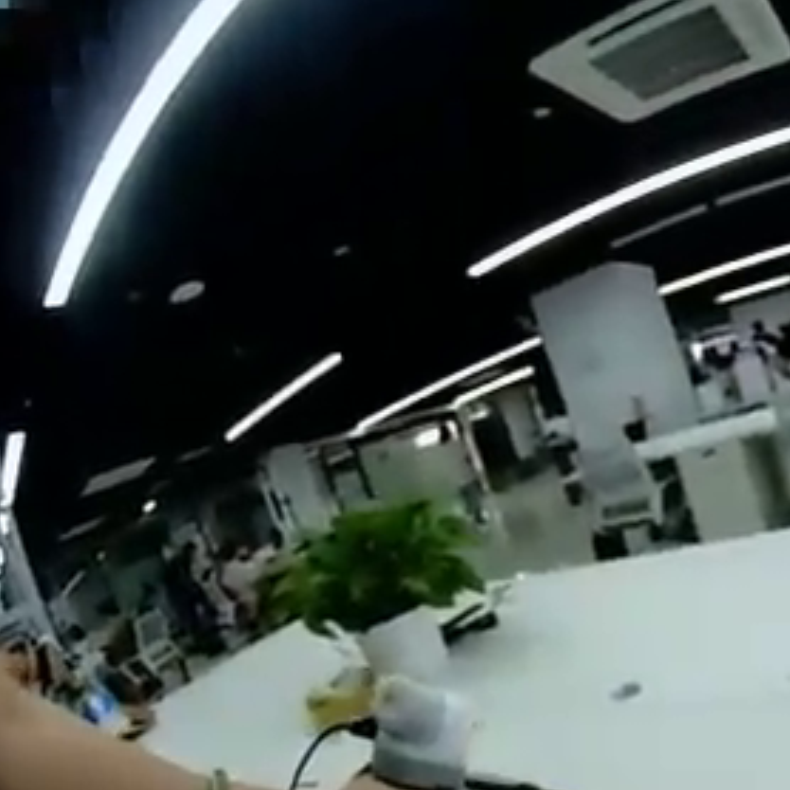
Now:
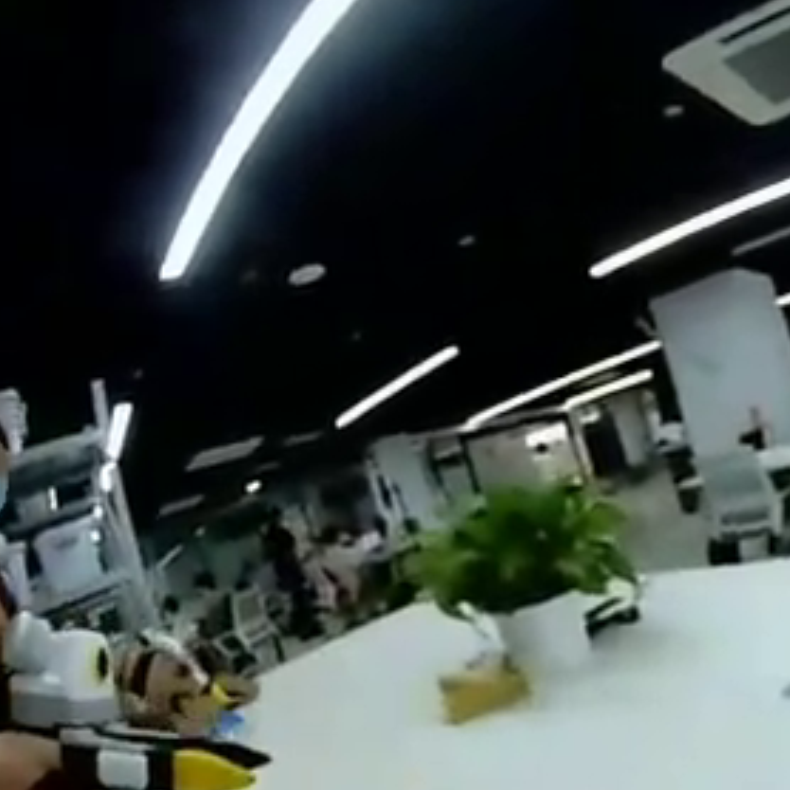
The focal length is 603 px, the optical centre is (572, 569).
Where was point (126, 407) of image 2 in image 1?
[19, 437]
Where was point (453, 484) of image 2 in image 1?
[346, 490]
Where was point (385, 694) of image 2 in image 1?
[266, 714]
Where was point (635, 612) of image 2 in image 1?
[493, 618]
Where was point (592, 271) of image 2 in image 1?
[470, 271]
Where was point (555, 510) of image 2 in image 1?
[402, 528]
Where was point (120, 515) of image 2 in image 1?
[17, 550]
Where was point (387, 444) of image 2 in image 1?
[279, 455]
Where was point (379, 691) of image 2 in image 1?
[261, 712]
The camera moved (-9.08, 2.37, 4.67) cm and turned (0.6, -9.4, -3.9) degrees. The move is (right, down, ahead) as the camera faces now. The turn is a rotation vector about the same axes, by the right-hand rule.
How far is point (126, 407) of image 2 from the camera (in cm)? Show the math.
Match in image 1: (19, 437)
Lens distortion: too large to triangulate
Estimated depth ~ 346.5 cm
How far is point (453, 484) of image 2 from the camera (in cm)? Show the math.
Match in image 1: (346, 490)
Lens distortion: too large to triangulate
Estimated depth ~ 559.6 cm
